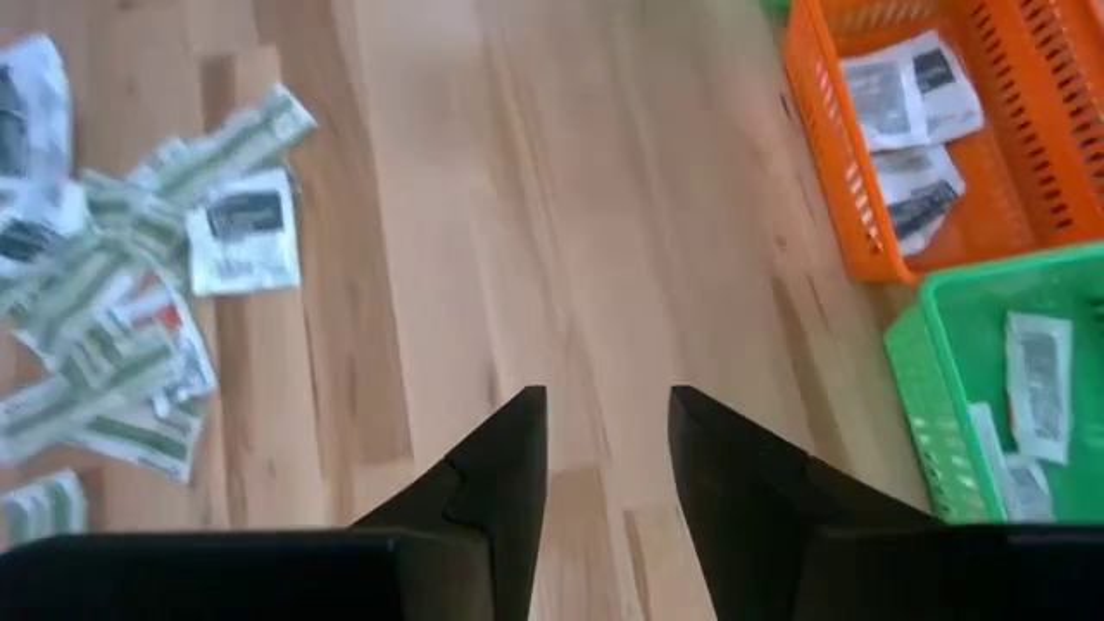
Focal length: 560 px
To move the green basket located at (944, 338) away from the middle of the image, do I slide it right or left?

right

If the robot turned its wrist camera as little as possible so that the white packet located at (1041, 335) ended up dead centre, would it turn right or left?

right

